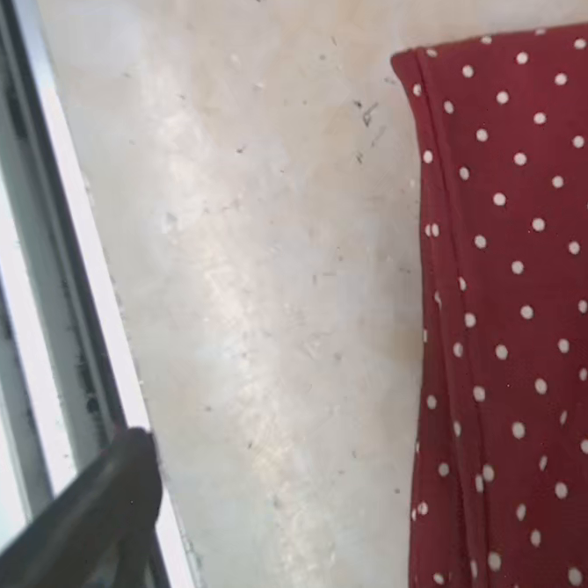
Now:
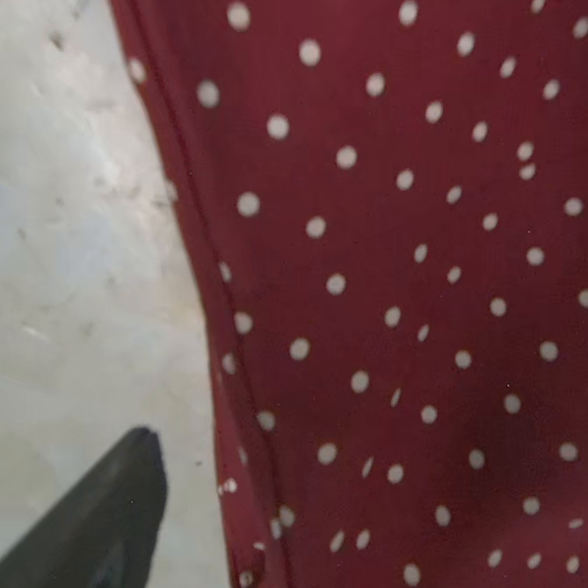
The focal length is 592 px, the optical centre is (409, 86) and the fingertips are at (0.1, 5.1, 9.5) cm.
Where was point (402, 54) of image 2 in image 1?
[572, 166]
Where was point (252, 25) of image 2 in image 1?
[489, 140]
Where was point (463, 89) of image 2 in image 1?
out of view
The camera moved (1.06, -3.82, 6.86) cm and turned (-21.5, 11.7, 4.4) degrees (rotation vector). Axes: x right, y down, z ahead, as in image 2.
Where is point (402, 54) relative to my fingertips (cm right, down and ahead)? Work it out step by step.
Match in image 1: (572, 166)
Lens distortion: small, but non-square pixels can throw off triangulation
Estimated depth ≈ 11.0 cm
Right of the camera = (x - centre x) × depth / focal length = (402 - 409) × 11.0 / 592 = -0.1 cm
Down from the camera = (y - centre y) × depth / focal length = (54 - 86) × 11.0 / 592 = -0.6 cm
Offset = (right, down, depth) - fingertips = (-0.1, -0.6, 11.0) - (0.1, 5.1, 9.5) = (-0.2, -5.7, 1.5) cm
If I closed now, would that point be between the fingertips? no
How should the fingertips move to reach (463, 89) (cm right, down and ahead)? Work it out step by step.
Match in image 1: out of view, so can't triangulate
Estimated depth ≈ 11.4 cm
Right of the camera = (x - centre x) × depth / focal length = (463 - 409) × 11.4 / 592 = 1.0 cm
Down from the camera = (y - centre y) × depth / focal length = (89 - 86) × 11.4 / 592 = 0.1 cm
Offset = (right, down, depth) - fingertips = (1.0, 0.1, 11.4) - (0.1, 5.1, 9.5) = (0.9, -5.0, 1.9) cm
If I closed now, would that point be between the fingertips? no
